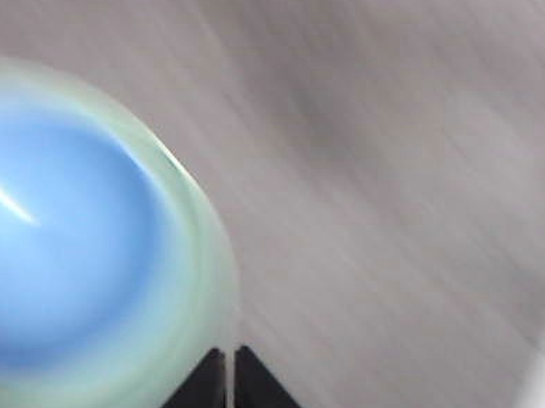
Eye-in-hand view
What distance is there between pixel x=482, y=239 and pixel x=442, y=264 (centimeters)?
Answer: roughly 4.9 centimetres
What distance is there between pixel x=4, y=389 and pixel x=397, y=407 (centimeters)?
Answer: roughly 22.0 centimetres
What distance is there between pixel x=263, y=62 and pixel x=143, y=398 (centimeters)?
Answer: roughly 27.2 centimetres
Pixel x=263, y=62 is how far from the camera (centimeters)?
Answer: Maybe 48.6 centimetres.
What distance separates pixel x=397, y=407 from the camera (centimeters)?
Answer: Maybe 37.9 centimetres.
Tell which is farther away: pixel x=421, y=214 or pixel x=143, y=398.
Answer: Pixel x=421, y=214 is further.
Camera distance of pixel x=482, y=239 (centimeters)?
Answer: Around 48.1 centimetres.
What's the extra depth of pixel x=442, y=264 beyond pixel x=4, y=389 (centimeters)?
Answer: 15.8 centimetres behind.
